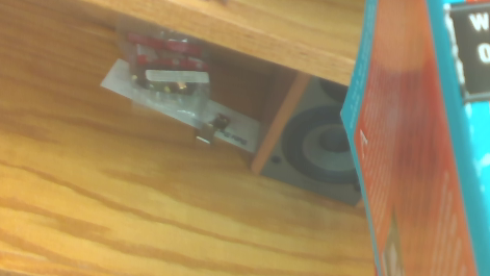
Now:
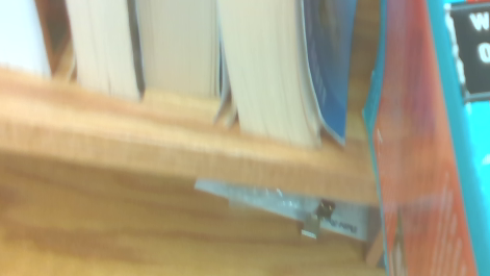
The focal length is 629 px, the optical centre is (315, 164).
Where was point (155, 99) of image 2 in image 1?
out of view
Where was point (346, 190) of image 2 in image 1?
[224, 36]
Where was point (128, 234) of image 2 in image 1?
[35, 115]
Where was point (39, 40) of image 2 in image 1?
out of view
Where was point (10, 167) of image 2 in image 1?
out of view
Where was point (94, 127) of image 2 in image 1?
out of view
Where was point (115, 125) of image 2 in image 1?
out of view
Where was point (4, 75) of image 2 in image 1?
out of view
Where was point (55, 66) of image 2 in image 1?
out of view
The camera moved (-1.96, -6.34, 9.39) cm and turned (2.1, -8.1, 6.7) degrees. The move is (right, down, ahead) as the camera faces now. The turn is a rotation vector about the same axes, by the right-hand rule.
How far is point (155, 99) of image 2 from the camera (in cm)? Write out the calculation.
In image 1: out of view, so can't triangulate
Depth ≈ 24.9 cm
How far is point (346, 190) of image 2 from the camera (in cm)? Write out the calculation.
In image 1: (224, 36)
Lens distortion: small
Without the rotation = (224, 36) rotated by (-2.1, 8.1, -6.7) degrees = (301, 67)
Disparity in y = 67 - 190 = -123 px
Pixels from centre = 67 - 164 = -97 px
Depth = (focal length · move down - pixels from centre · move ahead) / disparity = (629 · (-6.34) - (-97) · 9.39) / (-123) = (-3987.86 - (-910.83)) / (-123) = -3077.03 / (-123) = 25.0 cm
